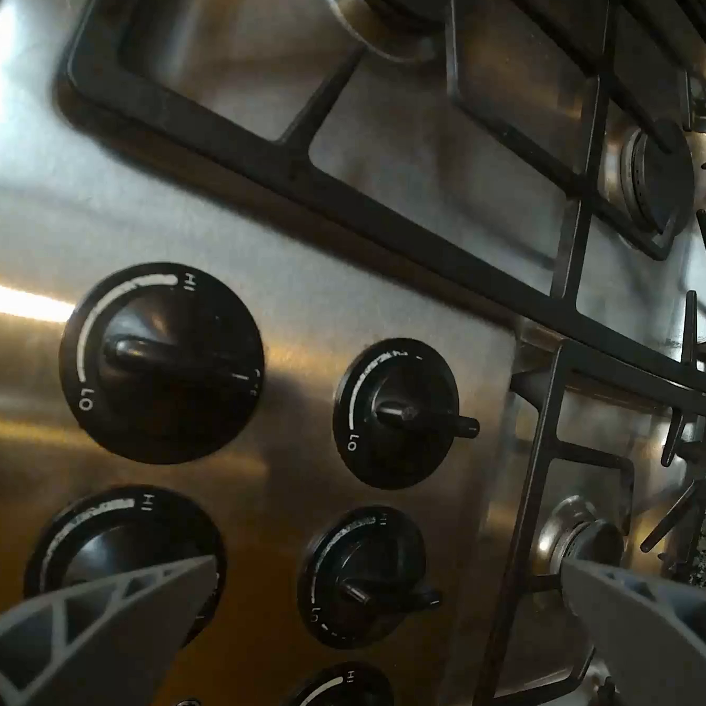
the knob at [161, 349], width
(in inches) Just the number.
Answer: 2.6
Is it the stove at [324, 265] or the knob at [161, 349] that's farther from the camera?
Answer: stove
